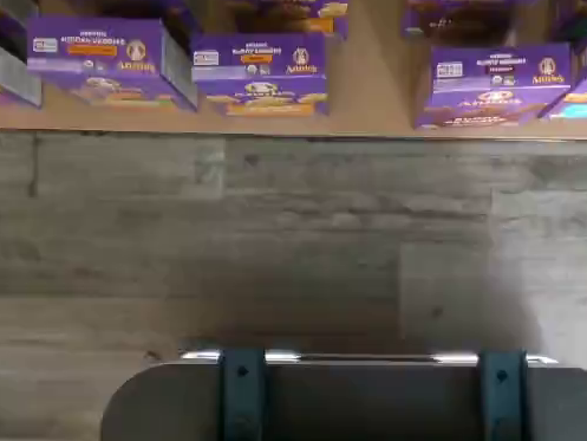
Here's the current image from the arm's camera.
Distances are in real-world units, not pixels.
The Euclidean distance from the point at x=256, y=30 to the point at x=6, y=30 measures 30 cm.
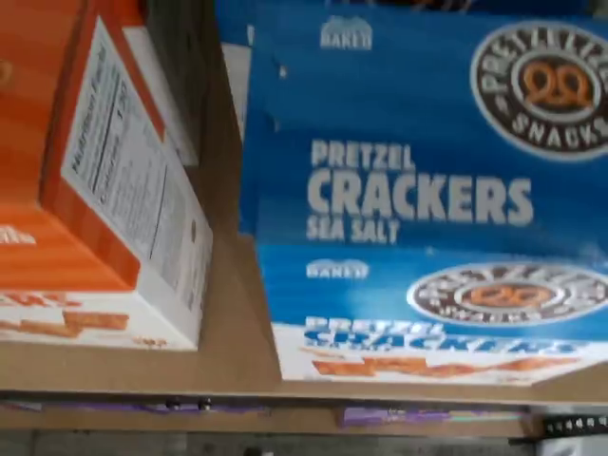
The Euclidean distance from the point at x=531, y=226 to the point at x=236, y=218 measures 25 cm.
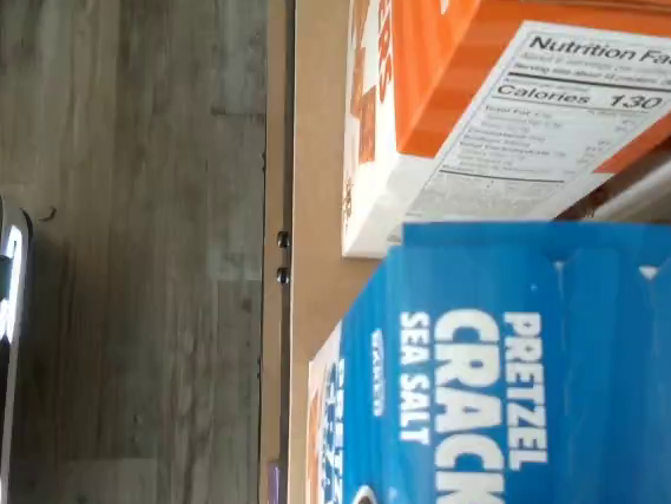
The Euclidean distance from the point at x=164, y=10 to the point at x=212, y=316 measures 50 cm.
